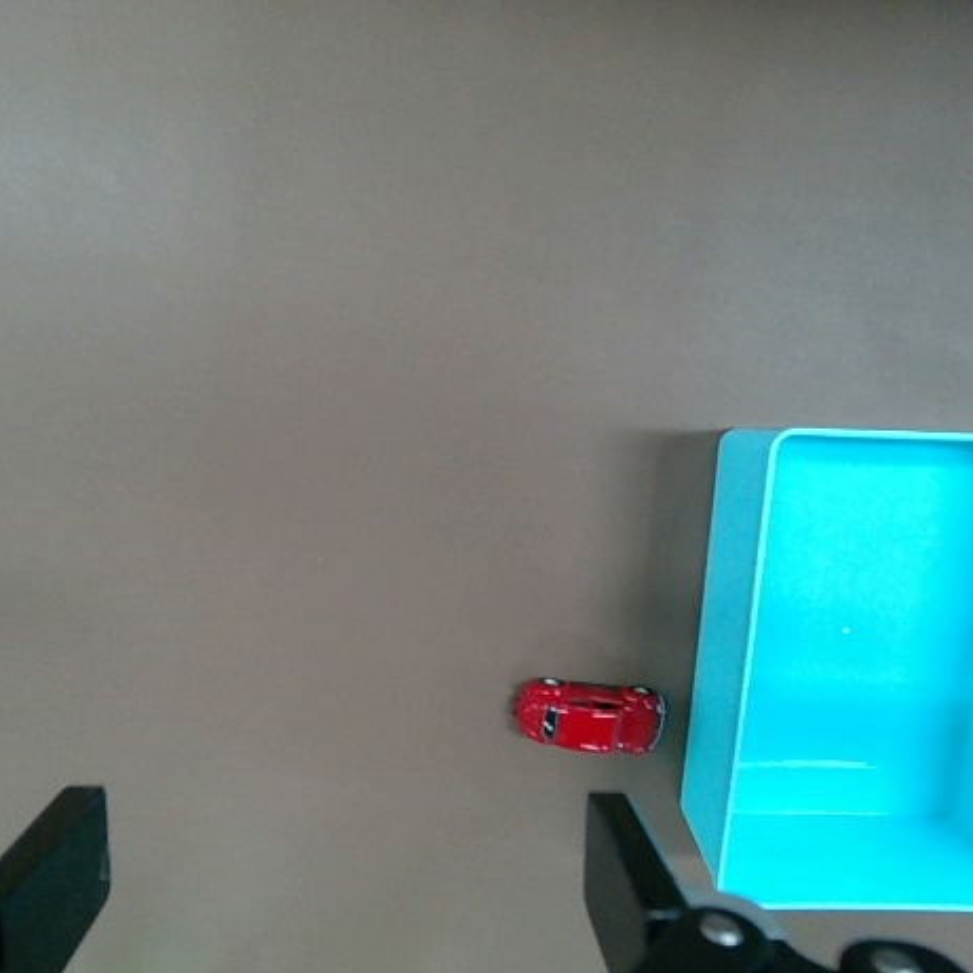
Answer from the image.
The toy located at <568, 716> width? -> Approx. 0.046 m
